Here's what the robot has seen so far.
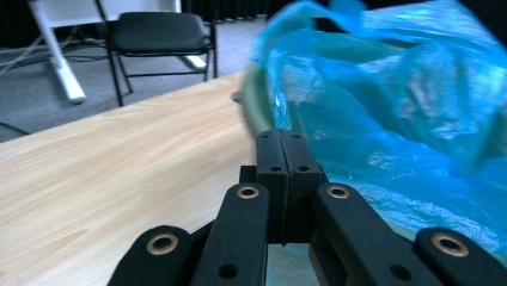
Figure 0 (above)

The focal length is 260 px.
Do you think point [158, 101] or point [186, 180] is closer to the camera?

Point [186, 180] sits closer.

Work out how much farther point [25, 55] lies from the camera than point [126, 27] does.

My estimate is 49.8 cm.

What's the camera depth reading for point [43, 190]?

Maybe 31.3 cm.

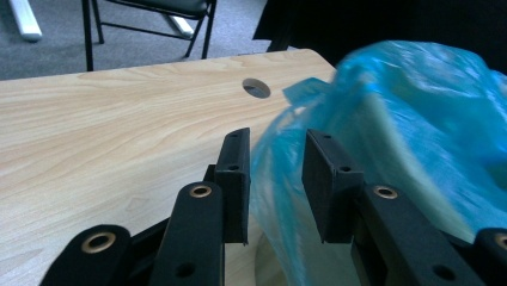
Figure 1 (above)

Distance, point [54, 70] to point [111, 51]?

Looks like 27.9 cm.

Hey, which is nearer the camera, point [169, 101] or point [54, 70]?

Point [169, 101] is the nearer one.

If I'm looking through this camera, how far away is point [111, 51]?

Its depth is about 126.4 cm.

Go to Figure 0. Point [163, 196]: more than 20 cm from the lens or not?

yes

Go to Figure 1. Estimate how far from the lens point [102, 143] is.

The camera is 26.7 cm from point [102, 143].

